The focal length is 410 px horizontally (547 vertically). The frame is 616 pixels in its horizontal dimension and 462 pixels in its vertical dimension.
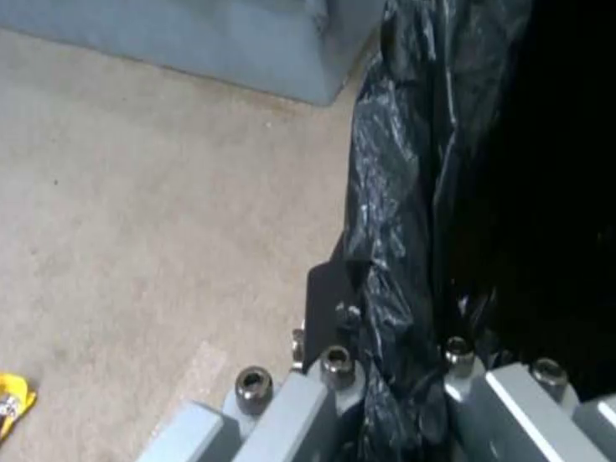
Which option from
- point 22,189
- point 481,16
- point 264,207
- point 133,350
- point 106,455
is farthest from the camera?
point 22,189

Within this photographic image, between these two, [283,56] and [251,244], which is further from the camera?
[283,56]

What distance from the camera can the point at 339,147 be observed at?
683mm

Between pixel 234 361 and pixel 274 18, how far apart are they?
402 millimetres

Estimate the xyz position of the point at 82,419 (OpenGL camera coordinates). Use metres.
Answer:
(-0.301, -0.190, -0.541)

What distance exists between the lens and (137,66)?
3.083 feet

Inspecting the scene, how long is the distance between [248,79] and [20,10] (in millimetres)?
718

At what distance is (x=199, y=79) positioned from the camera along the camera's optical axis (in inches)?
33.94

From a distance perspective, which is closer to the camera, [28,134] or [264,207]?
[264,207]

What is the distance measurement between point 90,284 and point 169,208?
0.154 m

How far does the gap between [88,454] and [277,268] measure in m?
0.303

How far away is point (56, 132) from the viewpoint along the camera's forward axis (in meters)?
0.887

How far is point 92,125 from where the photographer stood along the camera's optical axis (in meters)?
0.869

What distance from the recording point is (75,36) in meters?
1.017

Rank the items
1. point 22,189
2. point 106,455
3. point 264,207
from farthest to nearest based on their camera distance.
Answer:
point 22,189 → point 264,207 → point 106,455

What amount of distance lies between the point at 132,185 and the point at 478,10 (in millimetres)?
724

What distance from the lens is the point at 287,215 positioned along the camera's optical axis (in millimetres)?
637

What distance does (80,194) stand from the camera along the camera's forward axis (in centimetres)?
77.3

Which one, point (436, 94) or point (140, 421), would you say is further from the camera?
point (140, 421)

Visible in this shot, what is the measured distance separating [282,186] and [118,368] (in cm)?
31.3

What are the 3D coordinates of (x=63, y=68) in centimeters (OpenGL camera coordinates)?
(-58.7, 29.2, -101.0)

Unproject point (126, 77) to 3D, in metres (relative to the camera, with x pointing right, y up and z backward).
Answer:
(-0.399, 0.253, -0.928)

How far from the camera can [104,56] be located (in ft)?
3.254
